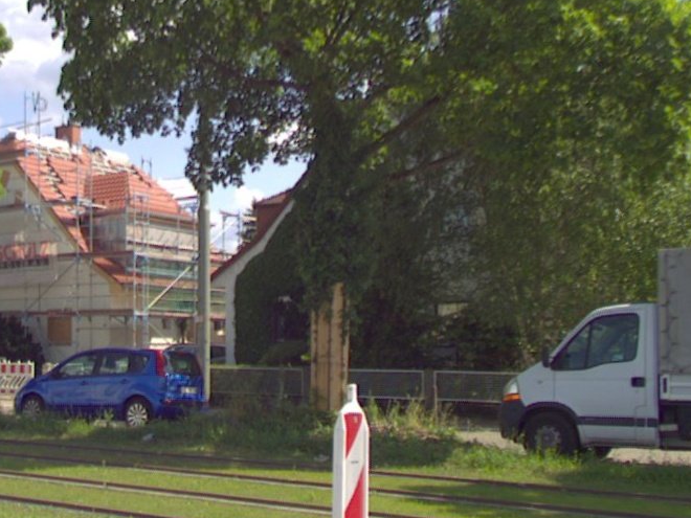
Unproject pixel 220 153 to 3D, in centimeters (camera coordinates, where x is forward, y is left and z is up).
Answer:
(1921, 230, 189)

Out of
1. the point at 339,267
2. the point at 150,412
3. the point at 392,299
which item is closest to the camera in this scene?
the point at 339,267

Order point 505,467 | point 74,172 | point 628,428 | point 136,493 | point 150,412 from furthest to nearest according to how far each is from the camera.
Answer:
point 74,172 → point 150,412 → point 628,428 → point 505,467 → point 136,493

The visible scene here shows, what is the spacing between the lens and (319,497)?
10559mm

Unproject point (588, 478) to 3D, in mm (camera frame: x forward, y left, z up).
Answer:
(12917, -2678, -2465)

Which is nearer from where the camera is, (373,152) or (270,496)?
(270,496)

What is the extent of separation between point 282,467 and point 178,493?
10.4 feet

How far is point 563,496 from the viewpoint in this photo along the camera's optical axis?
11.7 m

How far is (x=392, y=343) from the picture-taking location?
1039 inches

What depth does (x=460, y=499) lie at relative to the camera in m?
10.8

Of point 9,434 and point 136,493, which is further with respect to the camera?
point 9,434

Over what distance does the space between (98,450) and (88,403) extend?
396 centimetres

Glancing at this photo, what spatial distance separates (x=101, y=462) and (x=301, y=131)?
9.25 metres

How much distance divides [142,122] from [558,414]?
8849mm

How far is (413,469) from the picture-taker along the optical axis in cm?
1365

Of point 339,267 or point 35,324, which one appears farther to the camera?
point 35,324

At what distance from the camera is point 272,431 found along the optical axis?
16.4 m

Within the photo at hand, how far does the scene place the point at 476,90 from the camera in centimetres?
1651

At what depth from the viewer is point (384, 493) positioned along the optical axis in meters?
11.3

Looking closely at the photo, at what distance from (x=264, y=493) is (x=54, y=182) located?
31603 mm

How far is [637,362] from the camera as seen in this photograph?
48.5 feet

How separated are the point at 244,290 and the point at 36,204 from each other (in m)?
10.0

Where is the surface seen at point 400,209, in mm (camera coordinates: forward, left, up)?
(23890, -1088, 1026)
